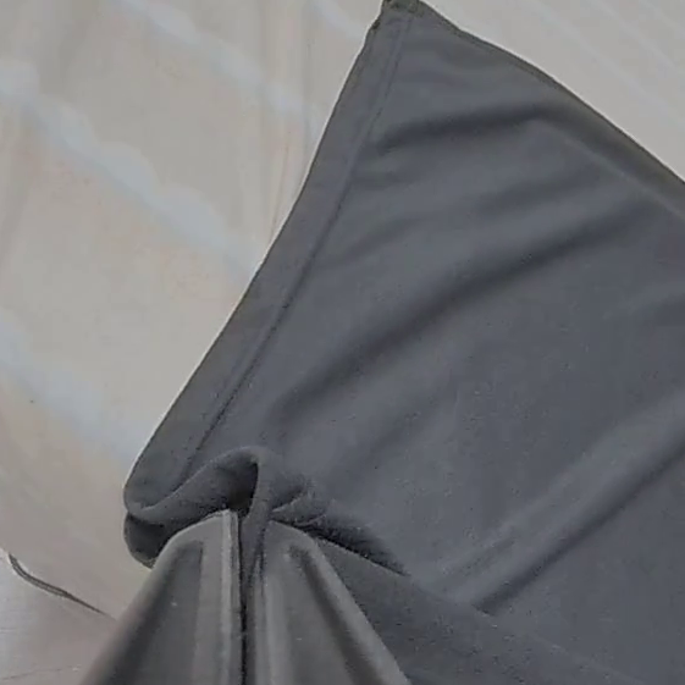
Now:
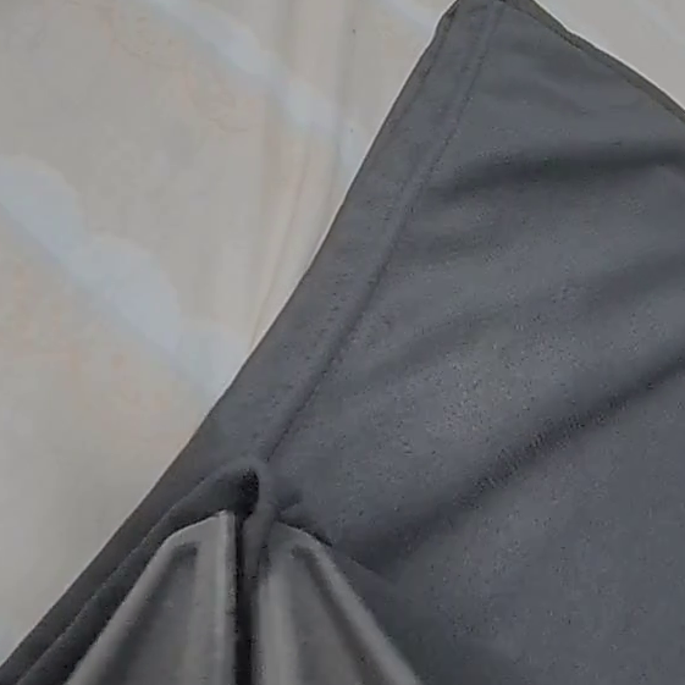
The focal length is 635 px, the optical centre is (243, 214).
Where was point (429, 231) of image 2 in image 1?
[370, 172]
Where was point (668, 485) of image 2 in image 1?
[552, 328]
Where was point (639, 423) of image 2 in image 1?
[526, 288]
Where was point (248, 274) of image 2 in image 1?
[261, 203]
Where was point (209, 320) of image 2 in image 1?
[242, 231]
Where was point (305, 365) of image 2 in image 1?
[303, 253]
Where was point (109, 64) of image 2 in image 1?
[155, 80]
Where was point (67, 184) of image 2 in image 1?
[145, 157]
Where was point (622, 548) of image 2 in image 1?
[522, 365]
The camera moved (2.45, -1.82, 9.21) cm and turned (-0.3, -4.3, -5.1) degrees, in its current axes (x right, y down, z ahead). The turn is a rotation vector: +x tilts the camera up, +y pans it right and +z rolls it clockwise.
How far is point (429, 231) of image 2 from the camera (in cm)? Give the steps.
Same point in image 1: (370, 172)
Lens distortion: small
Without the rotation = (370, 172) rotated by (0.3, 4.3, 5.1) degrees = (424, 182)
Shift in y = 182 - 231 = -49 px
Pixels from centre = 182 - 214 = -32 px
Depth = (focal length × move down - pixels from centre × move ahead) / shift = (635 × (-1.82) - (-32) × 9.21) / (-49) = (-1155.7 - (-294.72)) / (-49) = -860.98 / (-49) = 17.6 cm
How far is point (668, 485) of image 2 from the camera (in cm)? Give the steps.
Same point in image 1: (552, 328)
Lens distortion: too large to triangulate
Depth by eye ≈ 15.6 cm
